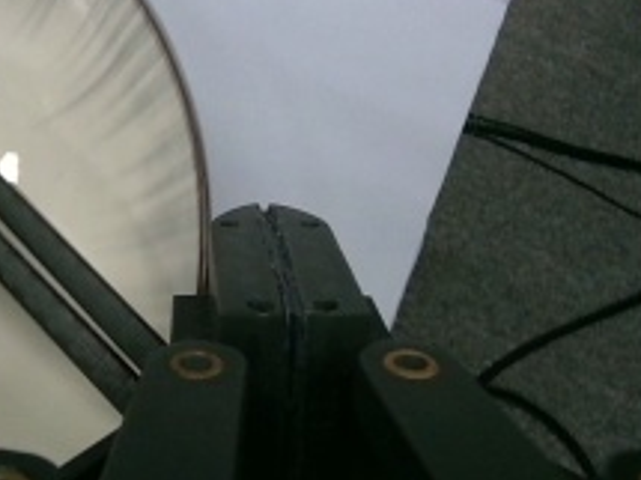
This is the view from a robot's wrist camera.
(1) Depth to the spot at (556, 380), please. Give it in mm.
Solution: 904mm from the camera.
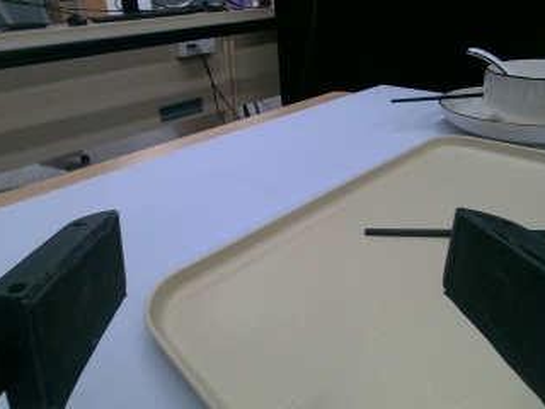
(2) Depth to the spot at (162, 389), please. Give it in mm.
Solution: 172mm from the camera.
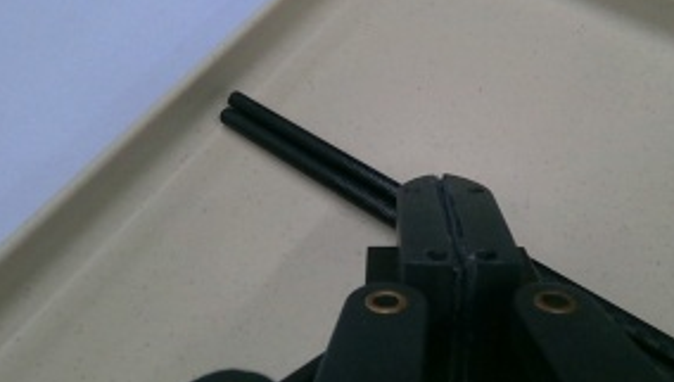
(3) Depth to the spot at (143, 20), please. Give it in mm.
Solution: 159mm from the camera.
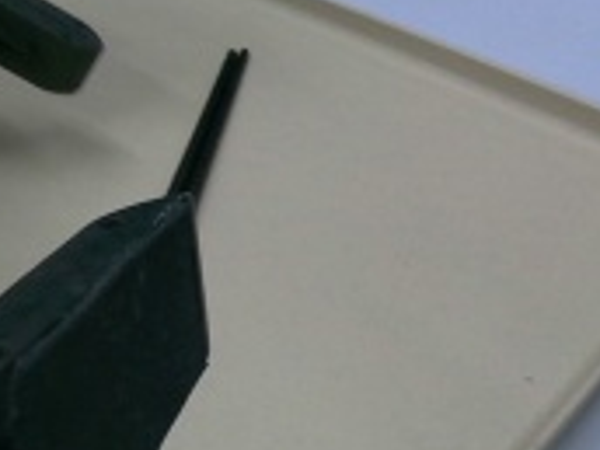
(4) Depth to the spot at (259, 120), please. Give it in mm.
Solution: 301mm from the camera.
